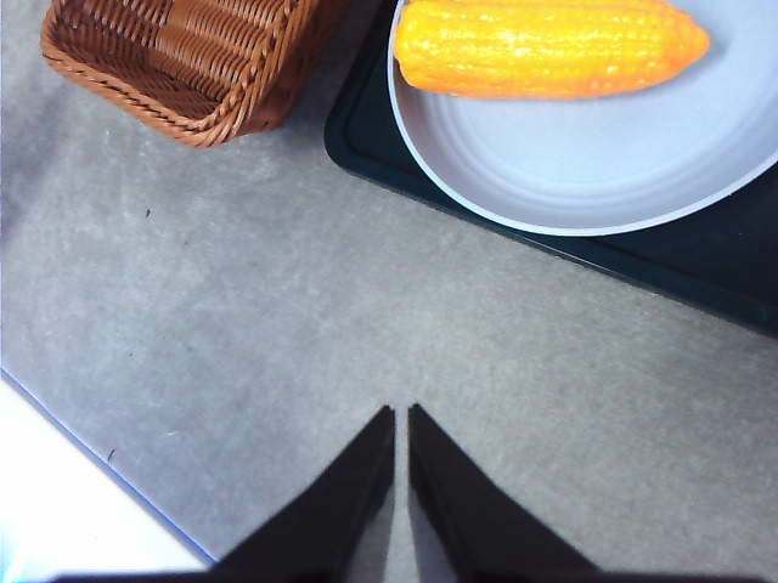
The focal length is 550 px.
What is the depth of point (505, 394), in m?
0.259
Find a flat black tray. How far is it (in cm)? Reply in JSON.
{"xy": [717, 260], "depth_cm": 23.1}
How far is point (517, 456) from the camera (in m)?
0.252
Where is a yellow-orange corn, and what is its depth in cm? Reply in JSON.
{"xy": [550, 50], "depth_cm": 23.5}
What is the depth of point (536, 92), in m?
0.251
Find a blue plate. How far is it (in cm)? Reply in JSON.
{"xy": [584, 170], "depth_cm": 25.9}
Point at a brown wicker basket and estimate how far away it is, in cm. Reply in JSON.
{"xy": [184, 62], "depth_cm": 36.9}
